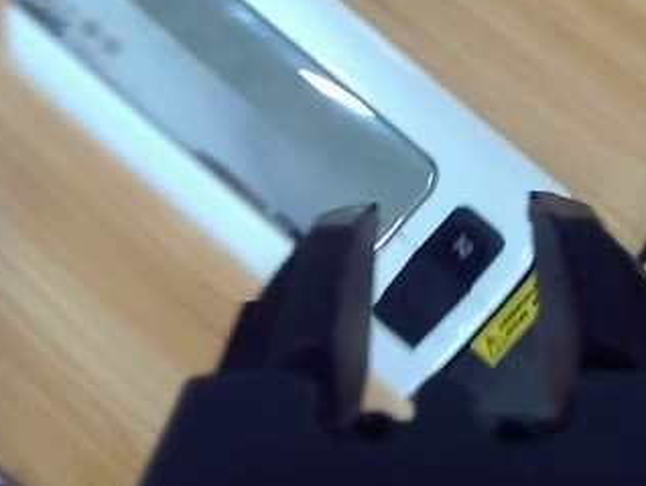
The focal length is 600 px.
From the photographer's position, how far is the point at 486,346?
0.773ft

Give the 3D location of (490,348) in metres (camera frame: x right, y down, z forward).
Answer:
(0.067, 0.043, 0.235)

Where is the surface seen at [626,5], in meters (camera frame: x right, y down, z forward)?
(0.200, -0.159, 0.370)

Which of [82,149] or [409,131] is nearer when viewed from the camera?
[409,131]

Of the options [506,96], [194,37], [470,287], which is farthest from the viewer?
[506,96]

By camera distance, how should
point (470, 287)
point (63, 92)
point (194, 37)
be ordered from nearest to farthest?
point (470, 287), point (194, 37), point (63, 92)

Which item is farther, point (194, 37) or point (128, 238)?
point (128, 238)

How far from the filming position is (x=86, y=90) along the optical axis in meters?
0.22

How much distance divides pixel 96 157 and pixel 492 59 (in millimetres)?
282

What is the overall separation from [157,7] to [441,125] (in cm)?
9.9

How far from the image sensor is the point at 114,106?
0.22m

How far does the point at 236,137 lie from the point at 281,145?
0.049ft

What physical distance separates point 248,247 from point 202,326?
242mm

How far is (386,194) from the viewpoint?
0.19 m

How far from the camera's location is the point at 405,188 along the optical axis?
188 millimetres

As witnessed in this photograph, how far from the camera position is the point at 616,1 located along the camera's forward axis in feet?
1.22

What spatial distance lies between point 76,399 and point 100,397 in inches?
0.70

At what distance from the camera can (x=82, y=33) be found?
0.21 meters

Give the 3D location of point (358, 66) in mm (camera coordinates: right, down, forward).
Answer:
(12, -58, 198)

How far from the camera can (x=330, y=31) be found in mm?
202

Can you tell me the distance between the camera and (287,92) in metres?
0.20

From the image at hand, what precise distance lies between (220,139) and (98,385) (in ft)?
1.03
